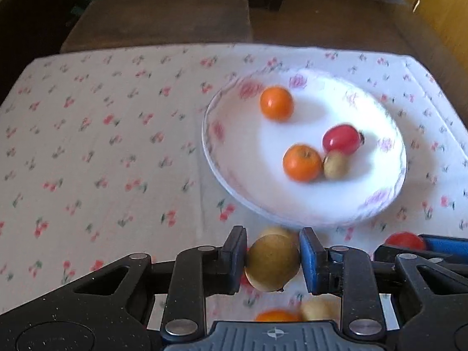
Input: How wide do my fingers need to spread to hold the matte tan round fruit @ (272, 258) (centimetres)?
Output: My estimate is 2.8 cm.
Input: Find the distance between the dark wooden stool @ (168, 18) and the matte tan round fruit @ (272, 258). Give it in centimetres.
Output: Somewhere around 40.0 cm.
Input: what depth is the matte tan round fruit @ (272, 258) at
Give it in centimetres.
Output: I'd estimate 13.8 cm.
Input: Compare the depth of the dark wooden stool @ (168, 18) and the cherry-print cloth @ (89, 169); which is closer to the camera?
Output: The cherry-print cloth sits closer.
